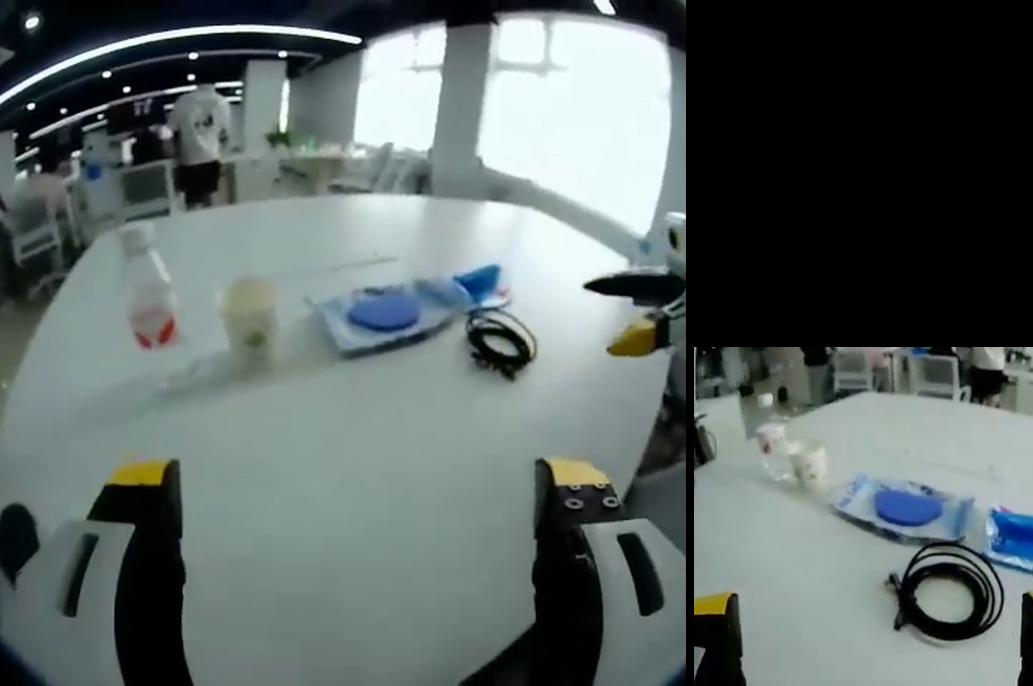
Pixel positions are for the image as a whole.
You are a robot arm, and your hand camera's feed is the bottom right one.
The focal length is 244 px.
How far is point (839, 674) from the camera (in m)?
0.179
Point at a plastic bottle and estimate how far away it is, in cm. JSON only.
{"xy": [773, 449], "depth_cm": 43.9}
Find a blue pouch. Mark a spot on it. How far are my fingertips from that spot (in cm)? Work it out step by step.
Where the fingertips would meet: at (899, 590), depth ≈ 12.8 cm
Blue pouch: at (905, 507), depth ≈ 37.3 cm
Forward = object depth - fingertip depth = 37.3 - 12.8 = 24.5 cm
Right of the fingertips ≈ 3.0 cm
Down from the fingertips ≈ -3.1 cm
Distance = √(forward² + right² + down²) = √(24.5² + 3.0² + (-3.1)²) = 24.9 cm
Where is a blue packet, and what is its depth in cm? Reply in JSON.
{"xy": [1031, 539], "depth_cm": 28.2}
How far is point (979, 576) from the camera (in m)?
0.260
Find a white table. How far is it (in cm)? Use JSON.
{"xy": [794, 609], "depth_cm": 24.0}
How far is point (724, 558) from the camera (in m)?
0.301
